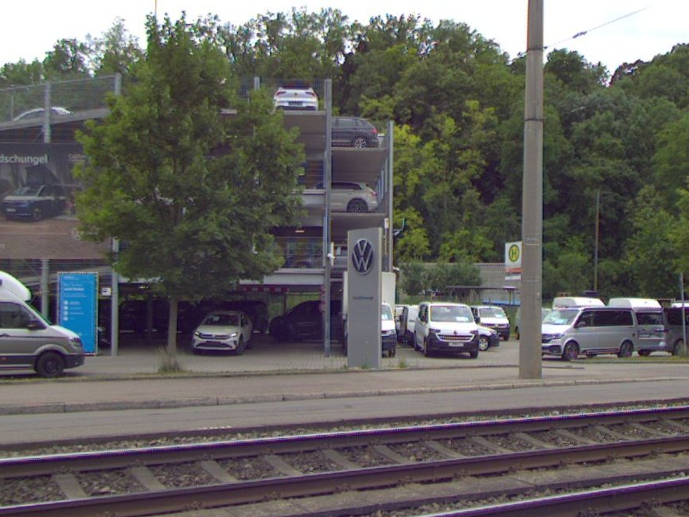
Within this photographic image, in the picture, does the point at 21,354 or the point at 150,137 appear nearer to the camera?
the point at 150,137

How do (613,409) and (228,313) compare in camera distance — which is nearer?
(613,409)

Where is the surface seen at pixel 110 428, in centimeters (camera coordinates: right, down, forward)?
(-238, 166, 794)

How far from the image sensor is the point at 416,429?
345 inches

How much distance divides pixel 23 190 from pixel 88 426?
2131cm

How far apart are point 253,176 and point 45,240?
1143 cm

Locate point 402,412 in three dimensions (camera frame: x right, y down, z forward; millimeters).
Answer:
(708, 1823, 9656)

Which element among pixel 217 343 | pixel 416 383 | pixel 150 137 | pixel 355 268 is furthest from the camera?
pixel 217 343

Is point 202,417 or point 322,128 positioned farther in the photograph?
point 322,128

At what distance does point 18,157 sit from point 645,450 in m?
25.9

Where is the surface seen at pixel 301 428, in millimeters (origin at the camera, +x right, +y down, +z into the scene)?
(-454, 1679, 8079)

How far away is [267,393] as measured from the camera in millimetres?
14615

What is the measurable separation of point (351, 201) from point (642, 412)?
2623cm

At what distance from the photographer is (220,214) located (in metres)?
17.7

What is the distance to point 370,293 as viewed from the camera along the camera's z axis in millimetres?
20890

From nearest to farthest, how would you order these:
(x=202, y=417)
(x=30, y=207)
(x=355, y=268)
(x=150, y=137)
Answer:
(x=202, y=417) < (x=150, y=137) < (x=355, y=268) < (x=30, y=207)

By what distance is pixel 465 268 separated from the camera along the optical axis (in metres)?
62.3

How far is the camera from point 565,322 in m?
28.8

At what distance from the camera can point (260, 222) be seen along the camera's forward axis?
19.3 metres

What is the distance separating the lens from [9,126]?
1162 inches

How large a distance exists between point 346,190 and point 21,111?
14.0 m

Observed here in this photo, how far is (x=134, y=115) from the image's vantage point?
1766cm

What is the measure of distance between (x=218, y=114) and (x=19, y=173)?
12.5 metres
